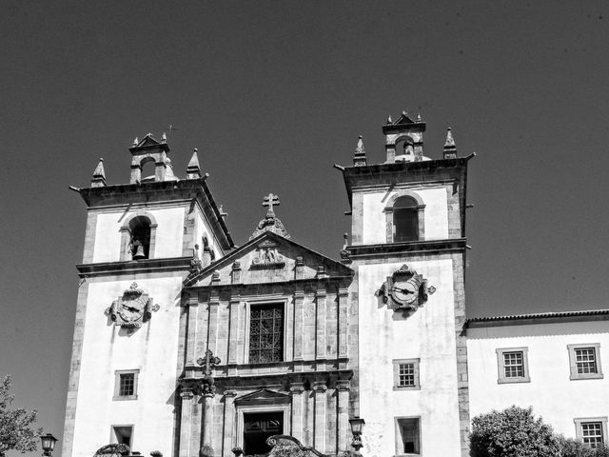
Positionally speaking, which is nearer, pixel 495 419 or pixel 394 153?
pixel 495 419

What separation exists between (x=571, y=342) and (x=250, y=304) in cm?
1204

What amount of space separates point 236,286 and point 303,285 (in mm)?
2622

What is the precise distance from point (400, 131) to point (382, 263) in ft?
20.2

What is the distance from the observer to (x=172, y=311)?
4156 centimetres

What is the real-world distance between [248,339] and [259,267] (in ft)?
9.70

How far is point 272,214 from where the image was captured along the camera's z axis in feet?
141

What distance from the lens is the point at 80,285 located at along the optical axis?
4288 cm

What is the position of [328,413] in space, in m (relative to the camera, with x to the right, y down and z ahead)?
(0.88, 6.68, 38.44)

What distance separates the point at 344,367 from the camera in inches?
1533

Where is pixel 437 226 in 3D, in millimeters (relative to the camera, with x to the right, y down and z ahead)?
(5163, -93, 41438)

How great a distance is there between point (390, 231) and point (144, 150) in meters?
11.5

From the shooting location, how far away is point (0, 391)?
4584 centimetres

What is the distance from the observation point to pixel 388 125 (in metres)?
43.8

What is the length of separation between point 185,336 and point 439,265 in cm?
1010

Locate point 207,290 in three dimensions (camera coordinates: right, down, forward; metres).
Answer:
(-3.75, 2.42, 41.41)

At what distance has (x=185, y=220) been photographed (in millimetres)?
43594

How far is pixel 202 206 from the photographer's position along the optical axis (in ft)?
147

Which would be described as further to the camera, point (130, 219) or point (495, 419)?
point (130, 219)

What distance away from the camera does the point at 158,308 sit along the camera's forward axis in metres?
41.7
